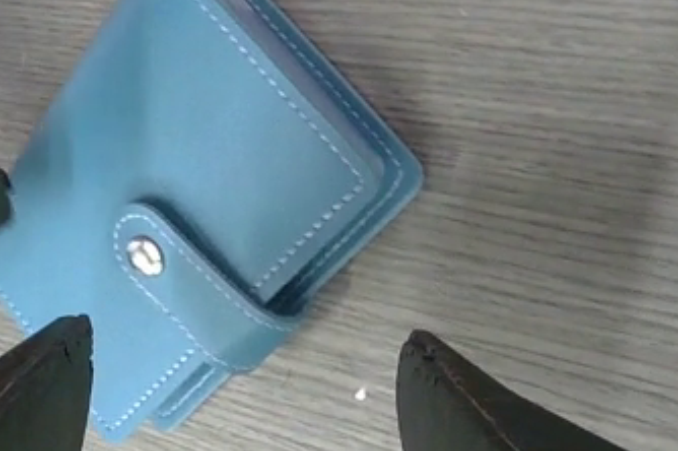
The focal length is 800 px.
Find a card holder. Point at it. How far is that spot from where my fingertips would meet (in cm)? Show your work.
Where the fingertips would meet: at (239, 347), depth ≈ 14.9 cm
Card holder: at (204, 171), depth ≈ 17.2 cm
Forward = object depth − fingertip depth = 17.2 − 14.9 = 2.3 cm
Right of the fingertips ≈ -0.8 cm
Down from the fingertips ≈ -3.5 cm
Total distance = √(forward² + right² + down²) = √(2.3² + (-0.8)² + (-3.5)²) = 4.3 cm
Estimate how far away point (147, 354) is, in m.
0.190
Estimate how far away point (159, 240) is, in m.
0.178
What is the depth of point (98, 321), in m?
0.196
